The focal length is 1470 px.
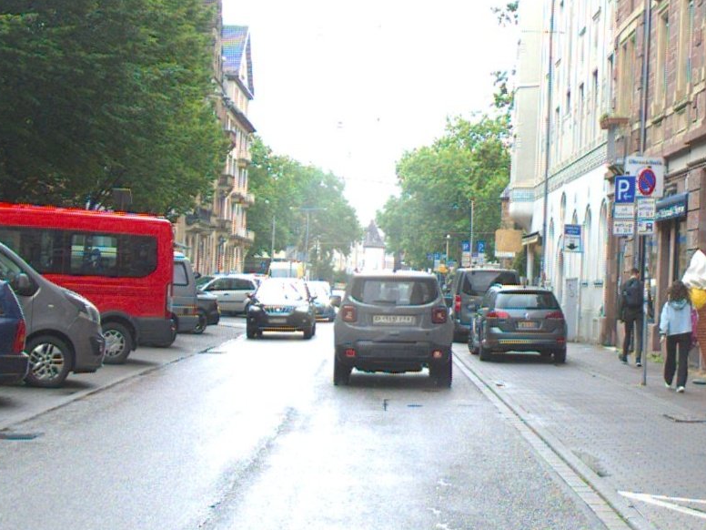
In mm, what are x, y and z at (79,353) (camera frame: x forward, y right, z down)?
(20037, -3698, 1148)

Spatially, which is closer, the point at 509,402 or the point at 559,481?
the point at 559,481

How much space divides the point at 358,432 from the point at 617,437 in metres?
2.60

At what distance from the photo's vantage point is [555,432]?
49.4 feet

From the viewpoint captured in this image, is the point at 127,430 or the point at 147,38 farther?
the point at 147,38

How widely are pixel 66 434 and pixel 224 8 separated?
2874cm

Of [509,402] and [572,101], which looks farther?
[572,101]

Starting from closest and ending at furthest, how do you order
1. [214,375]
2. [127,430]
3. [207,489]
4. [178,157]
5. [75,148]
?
1. [207,489]
2. [127,430]
3. [214,375]
4. [75,148]
5. [178,157]

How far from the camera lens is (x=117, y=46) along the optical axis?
100ft

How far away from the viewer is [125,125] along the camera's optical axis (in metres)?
34.6

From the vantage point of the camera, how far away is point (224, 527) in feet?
29.8

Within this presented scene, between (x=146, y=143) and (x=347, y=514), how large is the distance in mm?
33435

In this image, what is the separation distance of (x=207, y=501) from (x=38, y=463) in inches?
101

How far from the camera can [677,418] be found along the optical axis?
1665 centimetres

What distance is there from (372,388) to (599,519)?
11.4 m

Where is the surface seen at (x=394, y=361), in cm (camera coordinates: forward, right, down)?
(2123, 60, 133)

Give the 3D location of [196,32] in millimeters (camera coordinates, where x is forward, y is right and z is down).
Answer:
(41844, -4446, -6271)

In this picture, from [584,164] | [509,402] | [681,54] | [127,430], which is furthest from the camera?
[584,164]

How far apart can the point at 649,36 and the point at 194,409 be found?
19.3m

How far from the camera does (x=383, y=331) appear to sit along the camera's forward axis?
2123 centimetres

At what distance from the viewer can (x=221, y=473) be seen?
11600 millimetres

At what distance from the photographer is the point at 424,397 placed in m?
19.3

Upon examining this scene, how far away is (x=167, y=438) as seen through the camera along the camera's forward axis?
1391 cm
